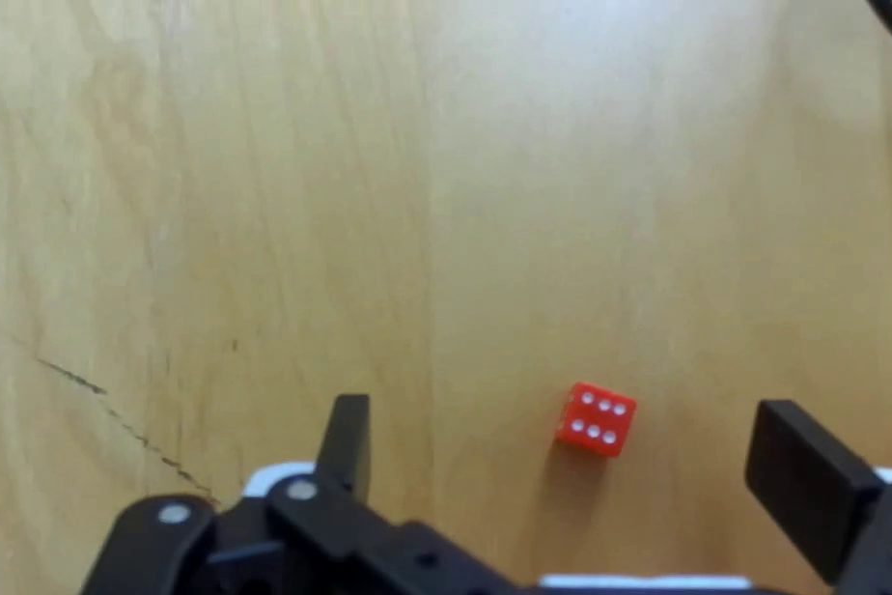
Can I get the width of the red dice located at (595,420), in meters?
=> I'd estimate 0.017 m.
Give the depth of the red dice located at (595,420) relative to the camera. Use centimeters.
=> Roughly 17.3 cm.
